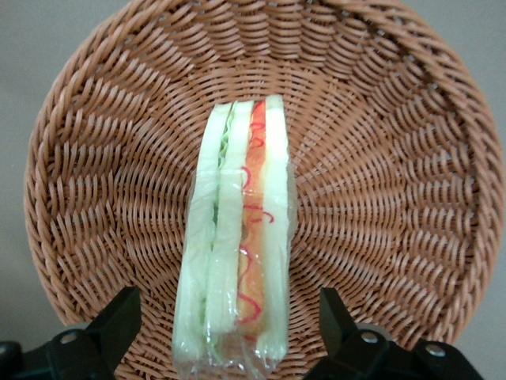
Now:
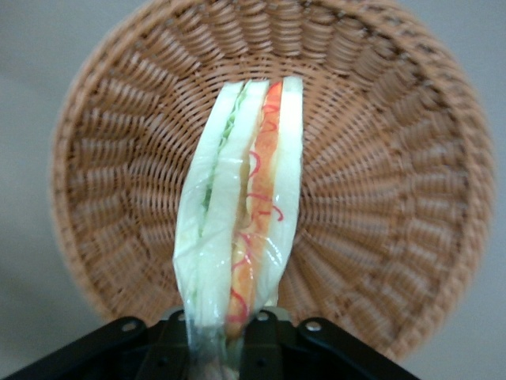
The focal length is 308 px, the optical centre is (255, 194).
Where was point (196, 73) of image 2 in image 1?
[189, 75]
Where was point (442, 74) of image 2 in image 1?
[447, 76]
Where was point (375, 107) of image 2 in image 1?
[377, 112]
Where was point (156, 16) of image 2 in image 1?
[148, 11]
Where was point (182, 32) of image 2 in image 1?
[175, 31]
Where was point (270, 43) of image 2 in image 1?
[268, 45]
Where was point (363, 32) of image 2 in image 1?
[365, 33]
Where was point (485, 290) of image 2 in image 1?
[490, 304]
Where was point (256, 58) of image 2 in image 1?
[253, 61]
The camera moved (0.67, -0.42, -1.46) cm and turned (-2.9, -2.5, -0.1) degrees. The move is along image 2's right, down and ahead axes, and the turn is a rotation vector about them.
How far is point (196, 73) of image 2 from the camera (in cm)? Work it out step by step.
Same point in image 1: (189, 75)
Lens distortion: small
Without the rotation = (189, 75) rotated by (2.9, 2.5, 0.1) degrees = (202, 58)
Parallax in y = 58 − 73 = -15 px
Pixels from centre = 58 − 194 = -136 px
Depth = (focal length × move down − pixels from centre × move ahead) / parallax = (308 × (-0.42) − (-136) × (-1.46)) / (-15) = (-129.36 − 198.56) / (-15) = -327.92 / (-15) = 21.9 cm
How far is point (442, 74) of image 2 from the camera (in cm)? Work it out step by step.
Same point in image 1: (447, 76)
Lens distortion: small
Without the rotation = (447, 76) rotated by (2.9, 2.5, 0.1) degrees = (471, 54)
Parallax in x = 471 − 442 = 29 px
Pixels from centre = 471 − 255 = 216 px
Depth = (focal length × move right − pixels from centre × move ahead) / parallax = (308 × 0.67 − 216 × (-1.46)) / 29 = (206.36 − (-315.36)) / 29 = 521.72 / 29 = 18.0 cm
